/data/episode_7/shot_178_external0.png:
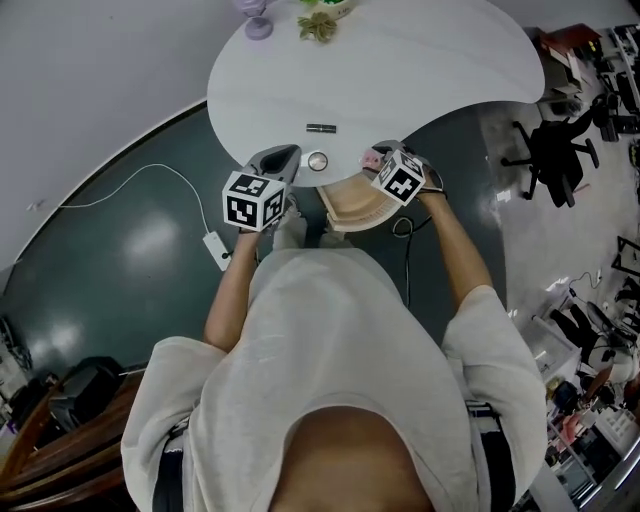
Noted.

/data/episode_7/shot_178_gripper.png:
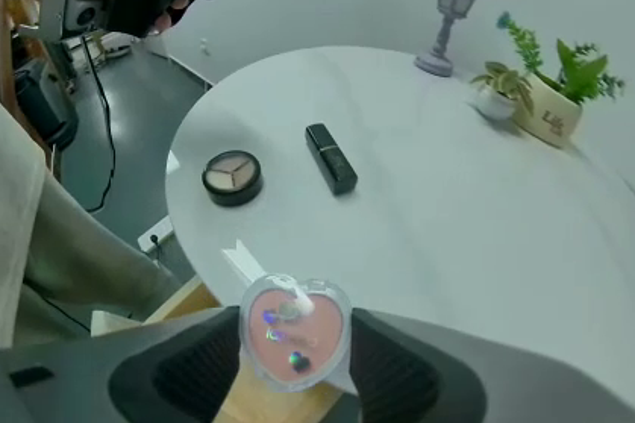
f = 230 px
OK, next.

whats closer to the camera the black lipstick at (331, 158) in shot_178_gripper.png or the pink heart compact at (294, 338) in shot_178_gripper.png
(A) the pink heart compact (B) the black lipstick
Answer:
(A)
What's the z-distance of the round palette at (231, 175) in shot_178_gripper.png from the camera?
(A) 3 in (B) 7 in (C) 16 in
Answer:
(B)
